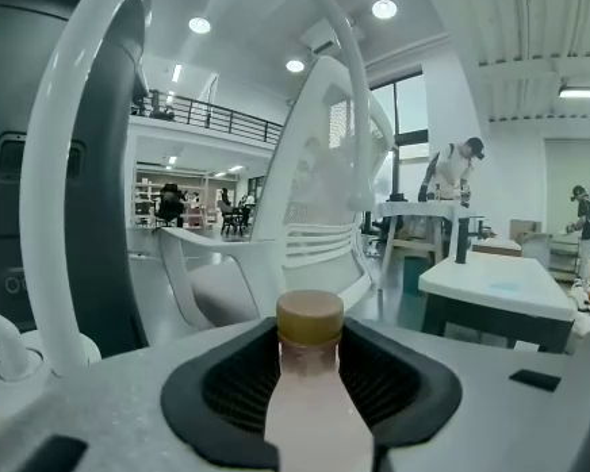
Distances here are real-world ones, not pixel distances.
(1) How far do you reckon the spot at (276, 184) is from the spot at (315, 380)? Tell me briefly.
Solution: Roughly 0.28 meters.
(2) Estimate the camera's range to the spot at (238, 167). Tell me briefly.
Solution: I'd estimate 5.89 meters.
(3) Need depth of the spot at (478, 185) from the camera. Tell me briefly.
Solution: Depth: 3.05 meters.
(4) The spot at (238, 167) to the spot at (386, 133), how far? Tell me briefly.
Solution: Somewhere around 6.04 meters.
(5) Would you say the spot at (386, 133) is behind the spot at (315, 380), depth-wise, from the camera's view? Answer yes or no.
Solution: yes
